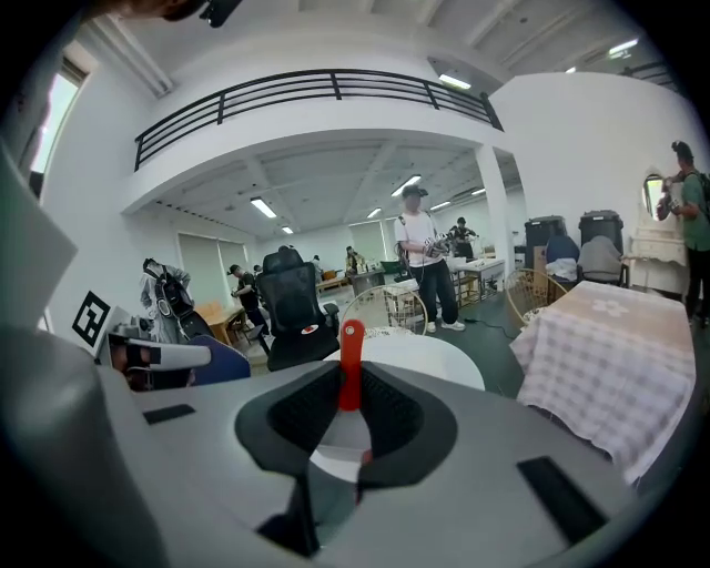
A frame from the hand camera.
1. Camera-to-table seen at 427,358 range? Measure in feet.
Approximately 1.1 ft
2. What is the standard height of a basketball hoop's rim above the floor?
10 feet (about 3.05 m)
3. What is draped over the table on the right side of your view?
A checkered tablecloth
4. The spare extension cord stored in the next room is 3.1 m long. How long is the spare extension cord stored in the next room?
The spare extension cord is 3.1 m long.
5. Please report how much more distance separates the camera from point 499,247 than from point 224,378. Measure in feet.
Approximately 5.3 ft
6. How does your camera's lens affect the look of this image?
The wide fisheye lens bends straight lines and leaves dark corners around the picture.
7. Checking: how far is the table seen at 427,358 from point 224,378? Measure in feet.
Approximately 2.7 ft
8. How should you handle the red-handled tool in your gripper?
Keep a firm, steady grip on it and keep its other end pointed away from people.
